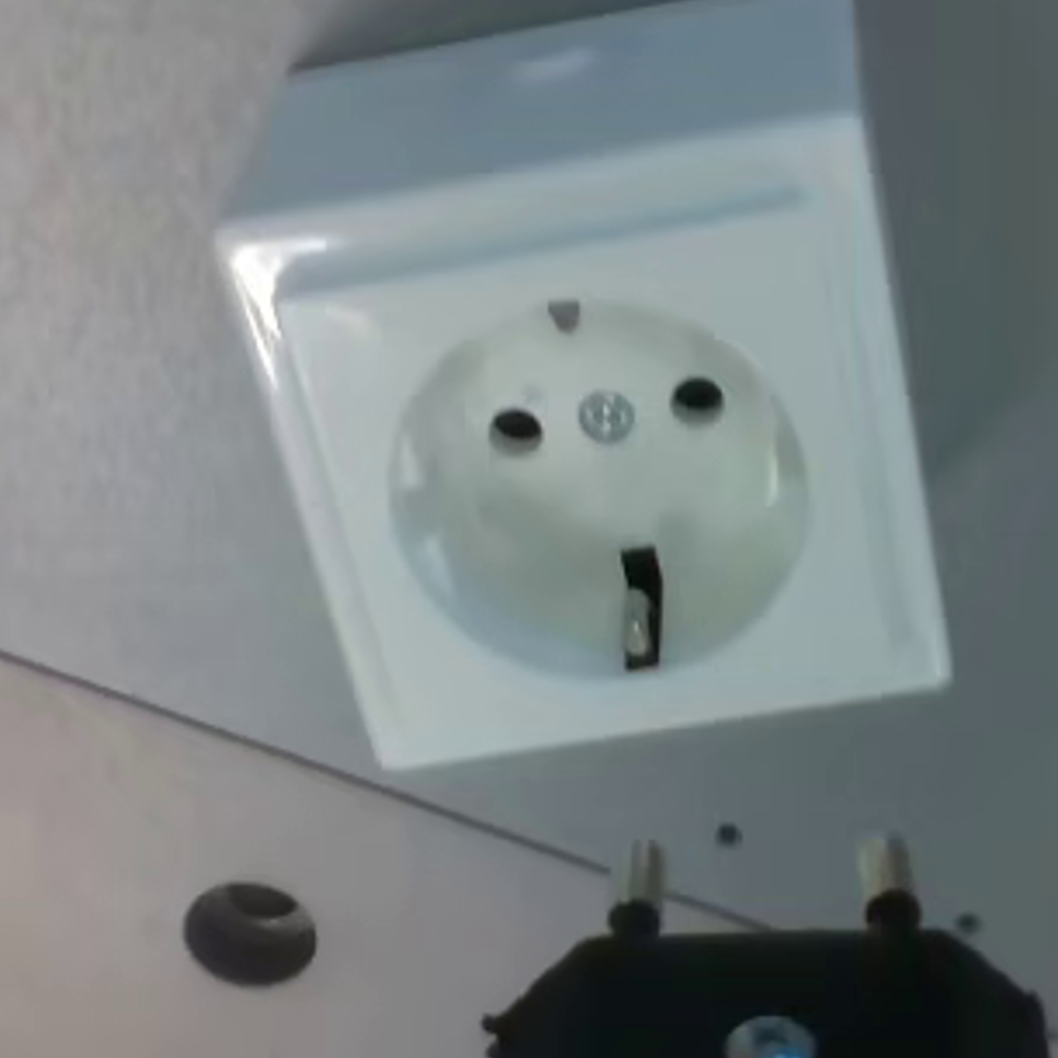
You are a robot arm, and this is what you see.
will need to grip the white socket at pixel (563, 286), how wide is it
approx. 2.2in

